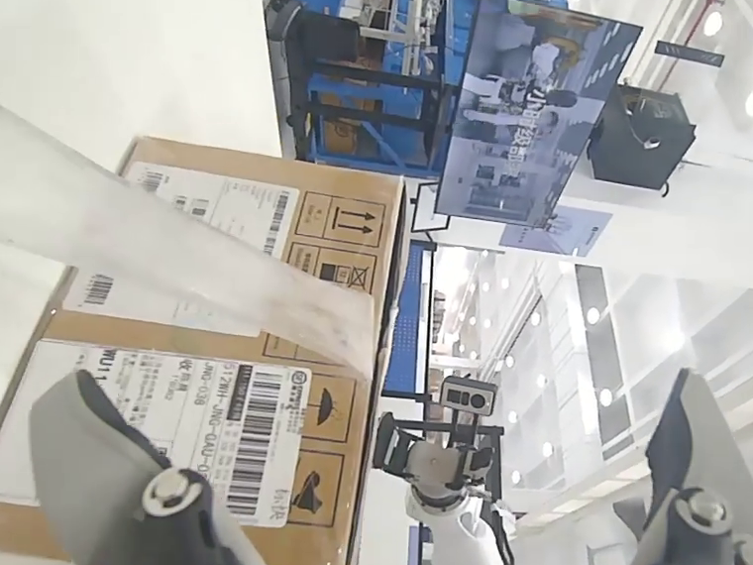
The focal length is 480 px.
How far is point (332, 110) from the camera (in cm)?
294.7
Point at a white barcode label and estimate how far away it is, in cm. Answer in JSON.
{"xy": [231, 420], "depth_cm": 21.7}
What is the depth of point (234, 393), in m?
0.223
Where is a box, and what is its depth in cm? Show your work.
Position in the image: (274, 420)
Edges: (33, 338), (376, 395)
Apparent size = sqrt((376 - 33)^2 + (395 - 338)^2) = 348 px
Actual size: about 16.3 cm
Depth = focal length * actual size / apparent size = 480 * 16.3 / 348 = 22.5 cm
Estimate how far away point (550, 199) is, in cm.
320.2
